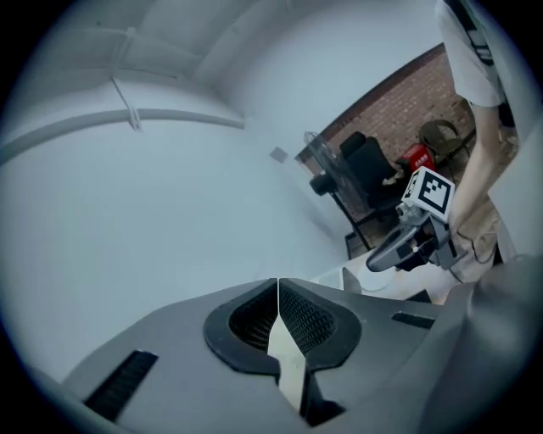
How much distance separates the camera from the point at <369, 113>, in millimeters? It's roughly 1009 millimeters from the lens.
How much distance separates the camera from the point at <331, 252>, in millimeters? It's roughly 1134 millimeters from the lens.
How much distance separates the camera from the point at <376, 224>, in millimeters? It's roughly 1388 millimeters from the lens.
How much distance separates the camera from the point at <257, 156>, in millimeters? It's roughly 1167 millimeters from the lens.
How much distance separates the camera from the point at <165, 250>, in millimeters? It's roughly 308 millimeters from the lens.
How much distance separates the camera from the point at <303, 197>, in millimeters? It's roughly 1423 millimeters from the lens.
